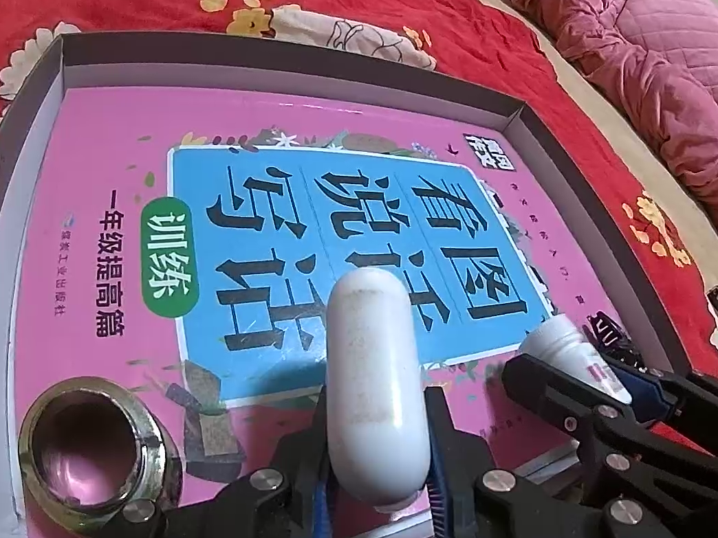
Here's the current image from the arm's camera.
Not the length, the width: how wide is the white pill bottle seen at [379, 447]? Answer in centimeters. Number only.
2.0
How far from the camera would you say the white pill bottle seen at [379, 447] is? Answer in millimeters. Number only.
76
